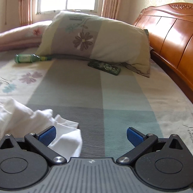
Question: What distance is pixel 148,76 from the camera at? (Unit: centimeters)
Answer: 53.7

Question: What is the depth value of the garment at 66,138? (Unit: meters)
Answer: 0.148

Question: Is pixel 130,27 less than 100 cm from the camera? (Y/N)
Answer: Y

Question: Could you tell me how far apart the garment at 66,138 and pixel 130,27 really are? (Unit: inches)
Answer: 26.9

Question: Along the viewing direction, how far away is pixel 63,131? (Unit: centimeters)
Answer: 17.6

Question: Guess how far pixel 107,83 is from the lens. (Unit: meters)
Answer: 0.445

